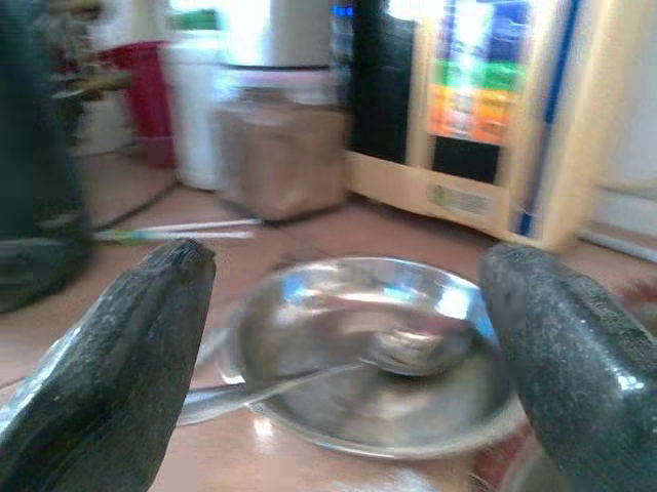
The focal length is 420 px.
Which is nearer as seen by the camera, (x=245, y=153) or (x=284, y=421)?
(x=284, y=421)

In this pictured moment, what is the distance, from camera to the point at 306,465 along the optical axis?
18.0cm

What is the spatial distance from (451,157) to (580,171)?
99mm

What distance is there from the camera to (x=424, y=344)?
0.765ft

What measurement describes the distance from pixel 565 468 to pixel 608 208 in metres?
0.442

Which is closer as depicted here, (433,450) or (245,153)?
(433,450)

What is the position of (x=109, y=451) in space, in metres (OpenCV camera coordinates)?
(-0.030, 0.029, 0.056)

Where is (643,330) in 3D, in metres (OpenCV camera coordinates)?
(0.048, 0.014, 0.062)

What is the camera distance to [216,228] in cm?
41.5

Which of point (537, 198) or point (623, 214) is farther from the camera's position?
point (623, 214)

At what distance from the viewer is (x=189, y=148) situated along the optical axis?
1.634 feet

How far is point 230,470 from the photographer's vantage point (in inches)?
7.02

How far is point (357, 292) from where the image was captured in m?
0.274

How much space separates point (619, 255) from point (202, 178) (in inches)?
17.55

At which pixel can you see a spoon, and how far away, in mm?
[420, 354], 229 mm

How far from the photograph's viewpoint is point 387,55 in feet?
1.229

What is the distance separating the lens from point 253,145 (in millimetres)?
384

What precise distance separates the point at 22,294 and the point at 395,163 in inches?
12.68
